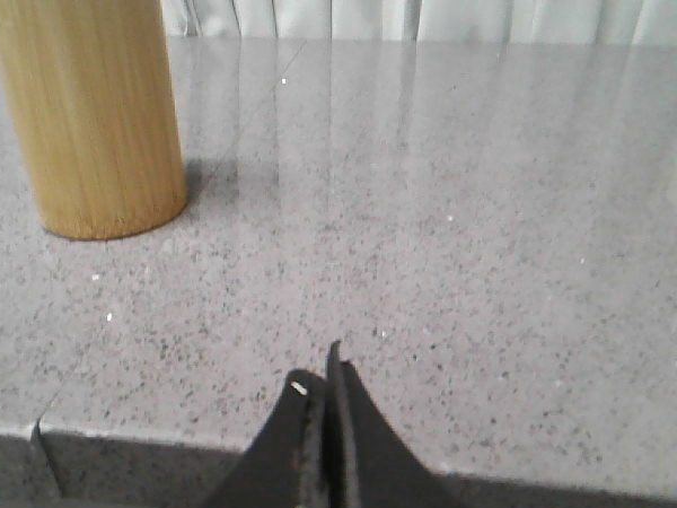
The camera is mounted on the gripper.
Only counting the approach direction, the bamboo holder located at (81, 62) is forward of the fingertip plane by 16 centimetres.
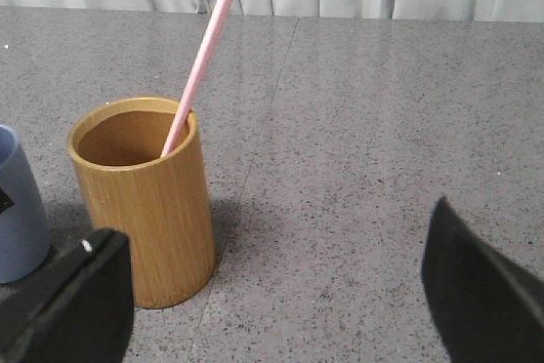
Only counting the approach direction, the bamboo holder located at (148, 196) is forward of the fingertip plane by 17 centimetres.
